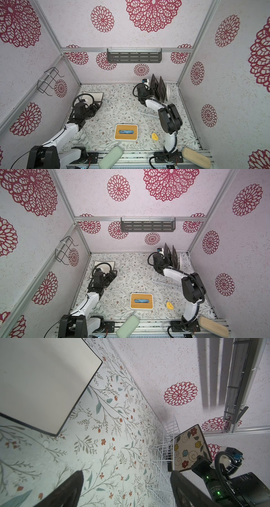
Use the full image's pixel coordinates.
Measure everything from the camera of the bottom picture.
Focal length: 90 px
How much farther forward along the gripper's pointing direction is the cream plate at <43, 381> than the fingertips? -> 11.8 cm.
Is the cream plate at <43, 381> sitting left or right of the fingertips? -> Left.
